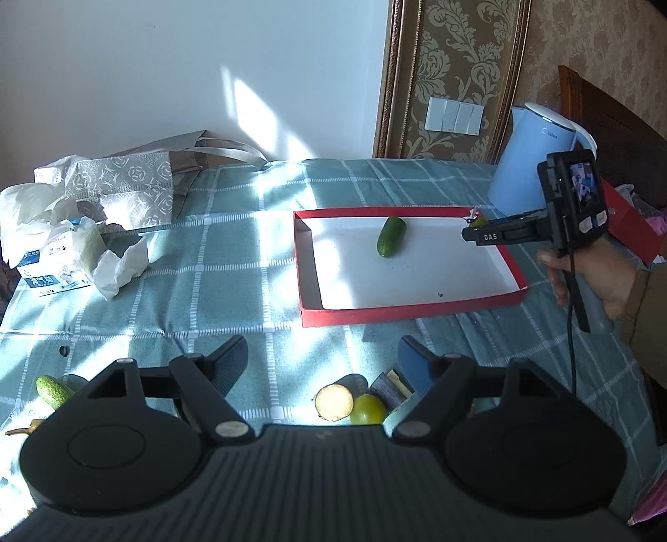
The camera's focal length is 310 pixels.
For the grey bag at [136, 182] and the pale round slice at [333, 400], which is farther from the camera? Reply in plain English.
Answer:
The grey bag lies farther out.
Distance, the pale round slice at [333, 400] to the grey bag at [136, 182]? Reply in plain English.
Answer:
About 0.437 meters, straight-line.
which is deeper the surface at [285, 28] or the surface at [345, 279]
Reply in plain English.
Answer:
The surface at [285, 28].
